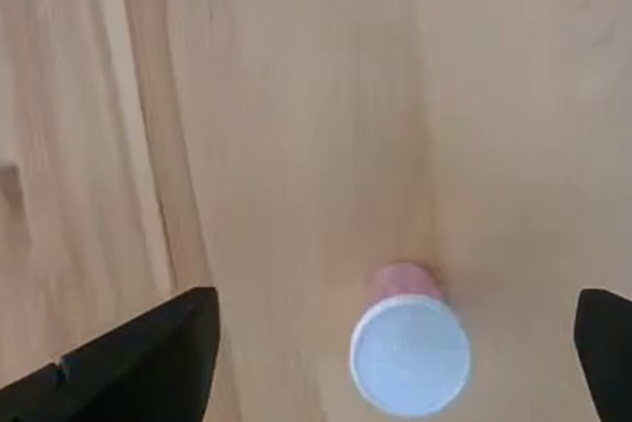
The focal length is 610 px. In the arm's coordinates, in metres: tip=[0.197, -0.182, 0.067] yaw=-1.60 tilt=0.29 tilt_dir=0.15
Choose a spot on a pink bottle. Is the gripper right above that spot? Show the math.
Pink bottle: pixel (406, 338)
Where the gripper would land: (402, 260)
Offset right in the picture ≈ -0.001 m
Offset up in the picture ≈ -0.009 m
Picture right, in the arm's axes = (cos(yaw), sin(yaw)) = (cos(-1.60), sin(-1.60)) = (-0.029, -1.000)
Picture up, in the arm's axes = (-sin(yaw), cos(yaw)) = (1.000, -0.029)
Move = offset right * picture right + offset up * picture up = -0.001 * (-0.029, -1.000) + (-0.009) * (1.000, -0.029) = (-0.009, 0.001) m
Goal = tip + move = (0.197, -0.182) + (-0.009, 0.001) = (0.188, -0.181) m
Distance to move = sqrt((-0.009)^2 + 0.001^2) = 0.009 m
Lined up (within 0.02 m)? 0.009 < 0.02, so yes
